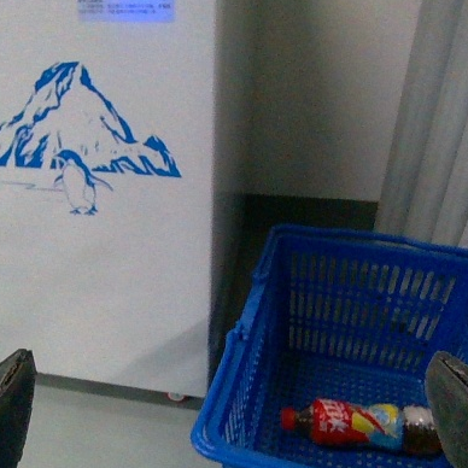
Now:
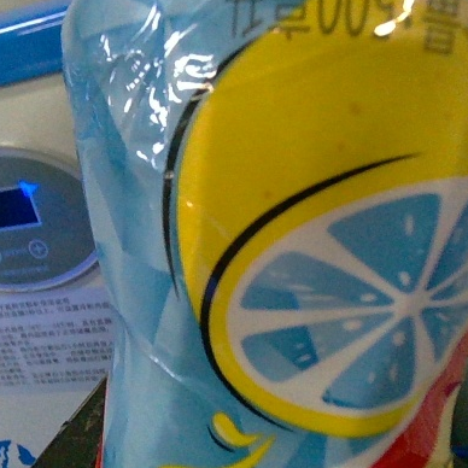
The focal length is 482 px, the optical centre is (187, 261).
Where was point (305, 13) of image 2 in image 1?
out of view
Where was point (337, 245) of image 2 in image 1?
out of view
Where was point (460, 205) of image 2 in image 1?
out of view
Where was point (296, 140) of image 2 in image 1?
out of view
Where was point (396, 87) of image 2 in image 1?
out of view
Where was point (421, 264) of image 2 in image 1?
out of view
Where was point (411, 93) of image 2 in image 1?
out of view
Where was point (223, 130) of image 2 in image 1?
out of view
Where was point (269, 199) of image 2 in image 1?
out of view
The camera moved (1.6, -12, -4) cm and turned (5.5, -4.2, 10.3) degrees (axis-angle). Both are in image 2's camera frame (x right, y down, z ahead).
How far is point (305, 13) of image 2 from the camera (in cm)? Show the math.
Match in image 1: out of view, so can't triangulate
Estimated depth ≈ 5.5 cm
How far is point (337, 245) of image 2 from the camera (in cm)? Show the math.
Match in image 1: out of view, so can't triangulate
Estimated depth ≈ 6.0 cm
